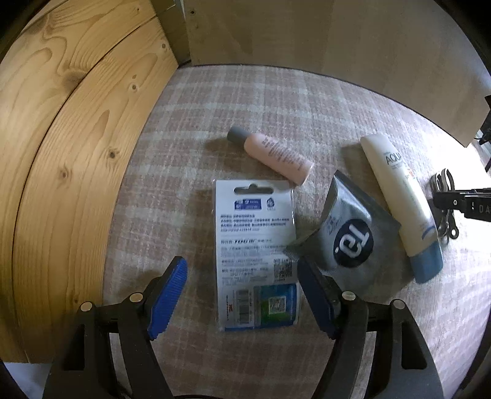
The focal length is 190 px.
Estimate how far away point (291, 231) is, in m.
0.11
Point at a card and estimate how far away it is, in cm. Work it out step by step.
Location: (256, 245)
Edge pixels: (215, 256), (283, 253)
Size in the image = √((283 − 215)² + (256 − 253)²) = 68 px
Real size ≈ 3.9 cm
Distance from the camera = focal length × real size / size in the image = 190 × 3.9 / 68 = 10.9 cm
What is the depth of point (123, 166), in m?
0.13
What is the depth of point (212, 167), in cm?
13.0
